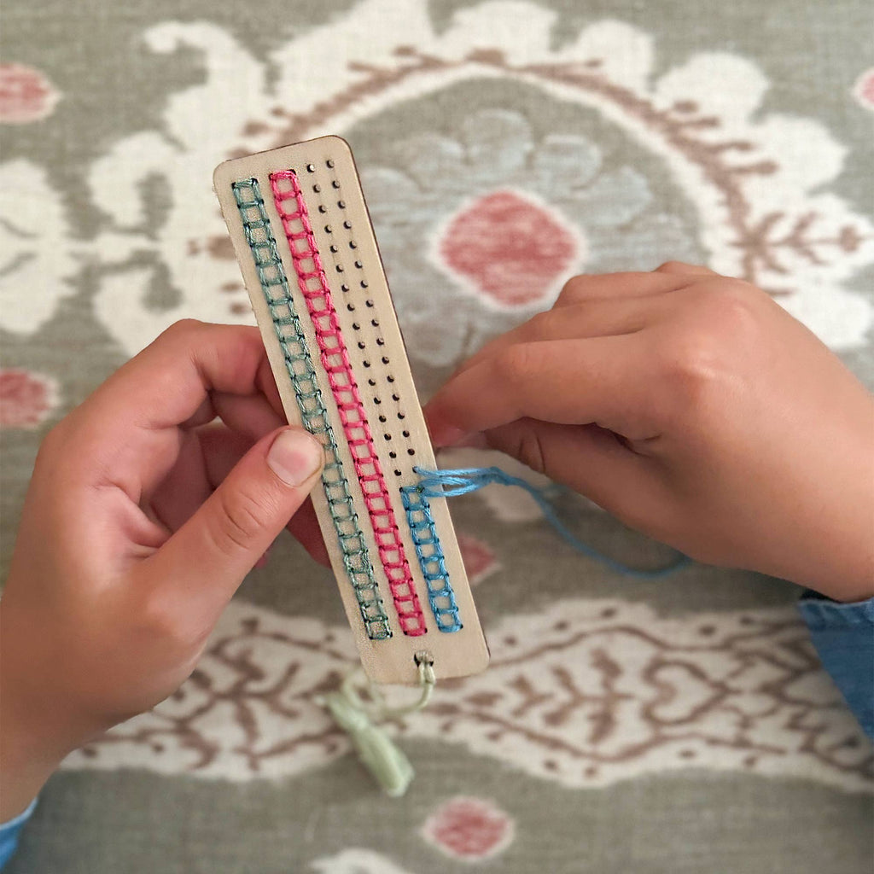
### How far does the pink stitched row located at (347, 398) extend at its longest in cm? Leave out the unit.
12.5

### At what distance from the camera does the pale green tassel located at (369, 728) appear in cm? Leave out the unit.
37.8

### I need the width of the wooden bookmark located at (354, 403). Give it in cm. Leave out the unit.
3.4

### Do you know how wide the teal stitched row located at (310, 403) is in cm? Leave out the unit.
0.6

### What's the range from the camera to the wooden bookmark located at (354, 403) in cm? Leave out the unit.
31.8

### Measure the wooden bookmark located at (354, 403) for me, longest side. Give it in cm. Leave out the unit.
14.3

### What does the teal stitched row located at (310, 403) measure lengthwise in cm? Leave out the unit.
12.4

### Can I get the width of the pink stitched row located at (347, 398) in cm? Leave out the unit.
0.6

